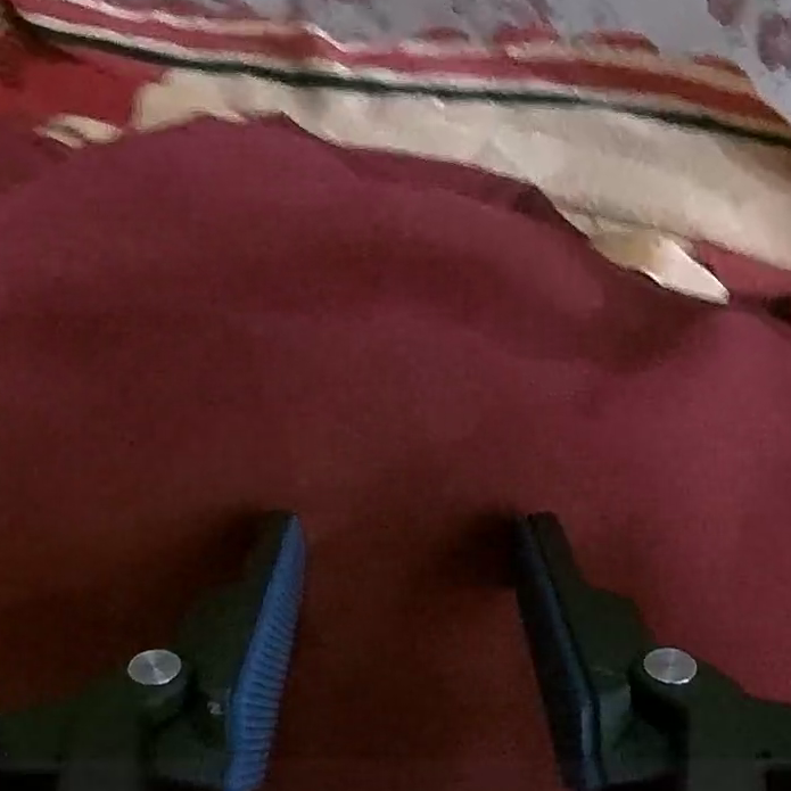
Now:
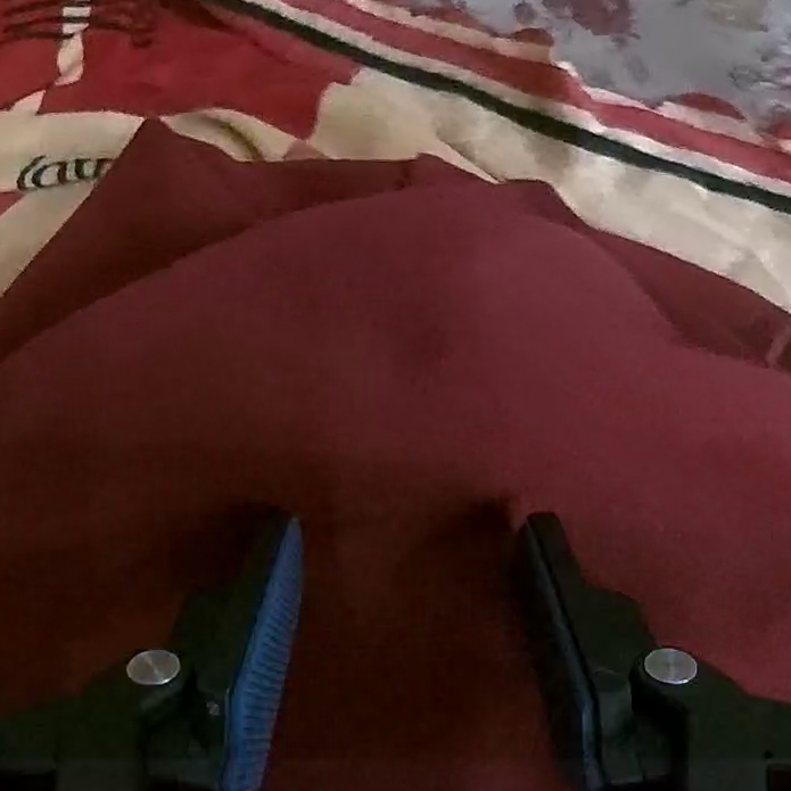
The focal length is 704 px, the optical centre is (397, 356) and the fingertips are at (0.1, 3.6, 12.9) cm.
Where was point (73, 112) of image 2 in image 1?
out of view
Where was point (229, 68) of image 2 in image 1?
[77, 91]
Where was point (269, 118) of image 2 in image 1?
[104, 120]
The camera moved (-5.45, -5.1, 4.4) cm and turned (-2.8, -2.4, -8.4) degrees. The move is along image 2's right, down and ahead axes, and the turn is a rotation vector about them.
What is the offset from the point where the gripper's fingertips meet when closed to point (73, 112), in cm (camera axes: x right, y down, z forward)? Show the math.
Match in image 1: out of view, so can't triangulate
Depth by eye ≈ 24.2 cm
Right of the camera ≈ -12.6 cm
Down from the camera ≈ -9.5 cm
Offset = (right, down, depth) - fingertips = (-12.6, -9.5, 24.2) - (0.1, 3.6, 12.9) = (-12.7, -13.1, 11.3) cm
Between the fingers? no
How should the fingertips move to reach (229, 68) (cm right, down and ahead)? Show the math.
Match in image 1: (77, 91)
Lens distortion: too large to triangulate
Depth by eye ≈ 24.5 cm
Right of the camera ≈ -6.3 cm
Down from the camera ≈ -10.9 cm
Offset = (right, down, depth) - fingertips = (-6.3, -10.9, 24.5) - (0.1, 3.6, 12.9) = (-6.4, -14.5, 11.6) cm
Between the fingers? no
